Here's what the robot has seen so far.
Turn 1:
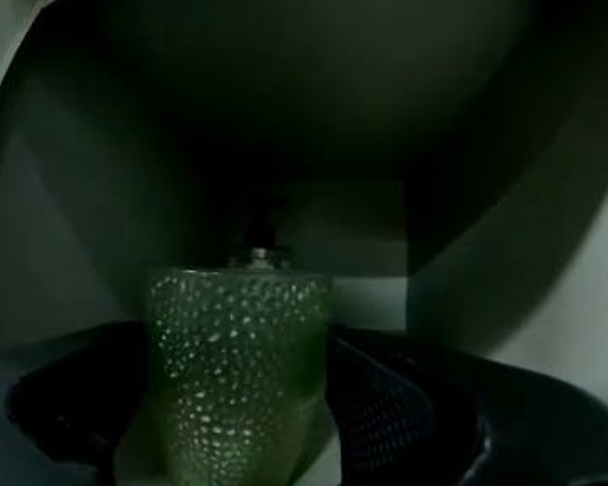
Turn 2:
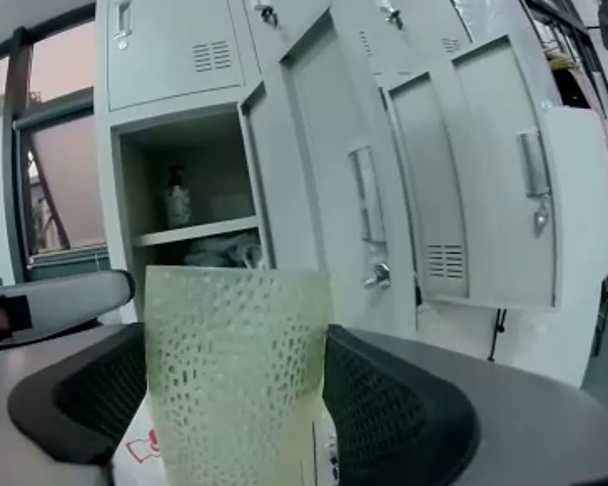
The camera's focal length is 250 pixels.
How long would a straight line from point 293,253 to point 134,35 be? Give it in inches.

Roughly 20.0 inches.

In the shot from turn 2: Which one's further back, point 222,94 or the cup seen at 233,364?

Point 222,94.

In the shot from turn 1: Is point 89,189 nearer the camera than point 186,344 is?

No.

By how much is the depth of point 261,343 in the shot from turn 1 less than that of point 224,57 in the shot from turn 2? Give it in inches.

11.5 inches.

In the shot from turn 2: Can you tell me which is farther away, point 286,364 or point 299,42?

Point 299,42.

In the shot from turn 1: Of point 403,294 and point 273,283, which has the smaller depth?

Point 273,283.

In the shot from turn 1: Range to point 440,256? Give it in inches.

Roughly 11.8 inches.

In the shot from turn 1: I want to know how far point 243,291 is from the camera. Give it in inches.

Roughly 2.9 inches.

